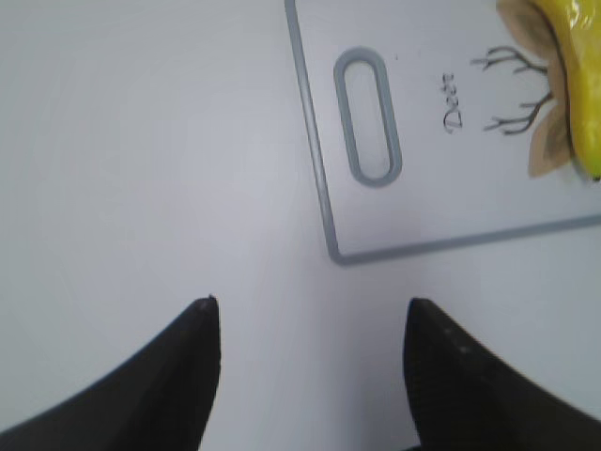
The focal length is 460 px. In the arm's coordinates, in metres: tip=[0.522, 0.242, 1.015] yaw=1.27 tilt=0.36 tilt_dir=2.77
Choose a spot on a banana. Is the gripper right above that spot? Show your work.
Banana: at (575, 19)
Where the gripper would land: (298, 253)
Error right in the picture ≈ 0.191 m
Error up in the picture ≈ 0.168 m
Picture right, in the arm's axes = (cos(yaw), sin(yaw)) = (cos(1.27), sin(1.27)) = (0.296, 0.955)
Picture up, in the arm's axes = (-sin(yaw), cos(yaw)) = (-0.955, 0.296)
Move = error right * picture right + error up * picture up = 0.191 * (0.296, 0.955) + 0.168 * (-0.955, 0.296) = (-0.104, 0.232) m
Target = tip + move = (0.522, 0.242) + (-0.104, 0.232) = (0.418, 0.474) m
Distance to move = sqrt((-0.104)^2 + 0.232^2) = 0.254 m
Lined up (within 0.02 m)? 0.254 >= 0.02, so no
